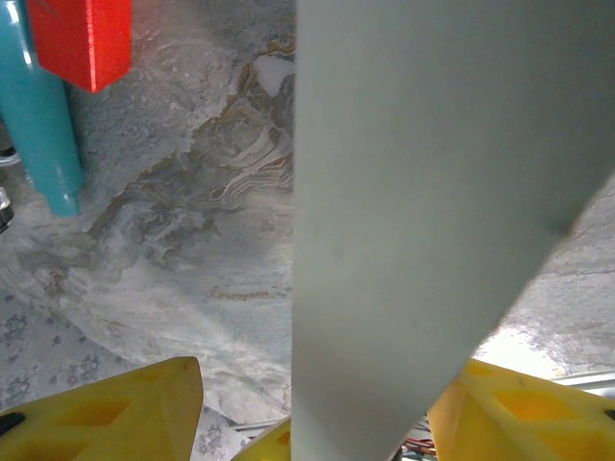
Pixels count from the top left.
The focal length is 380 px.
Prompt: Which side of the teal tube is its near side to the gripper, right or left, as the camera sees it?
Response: right

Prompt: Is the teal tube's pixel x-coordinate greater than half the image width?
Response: no

